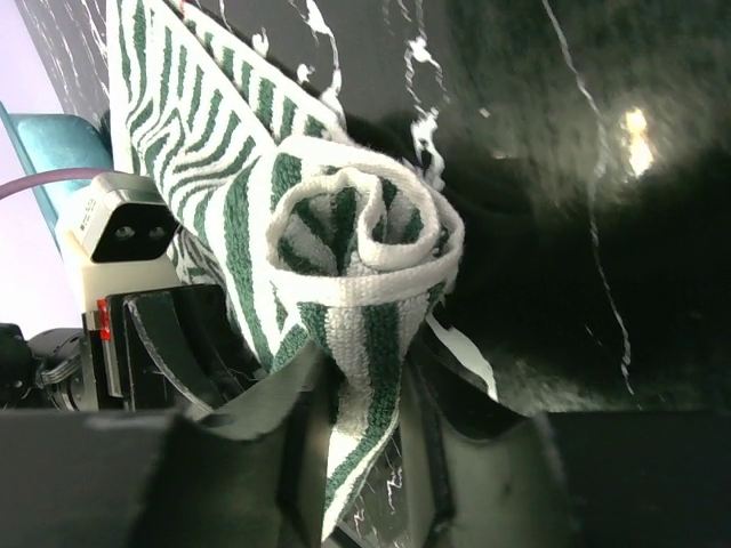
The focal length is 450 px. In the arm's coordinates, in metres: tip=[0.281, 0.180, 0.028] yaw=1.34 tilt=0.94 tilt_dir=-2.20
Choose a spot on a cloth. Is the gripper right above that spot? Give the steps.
Cloth: at (331, 248)
Where the gripper would land: (406, 316)
Offset right in the image ~ 0.002 m
Offset up in the image ~ 0.039 m
Image right, in the arm's axes = (cos(yaw), sin(yaw)) = (cos(1.34), sin(1.34)) = (0.229, 0.973)
Image up, in the arm's axes = (-sin(yaw), cos(yaw)) = (-0.973, 0.229)
Move = offset right * image right + offset up * image up = 0.002 * (0.229, 0.973) + 0.039 * (-0.973, 0.229) = (-0.037, 0.011) m
Goal = tip + move = (0.281, 0.180) + (-0.037, 0.011) = (0.244, 0.191) m
Length of the move = sqrt((-0.037)**2 + 0.011**2) = 0.039 m
Lined up (within 0.02 m)? 0.039 >= 0.02, so no
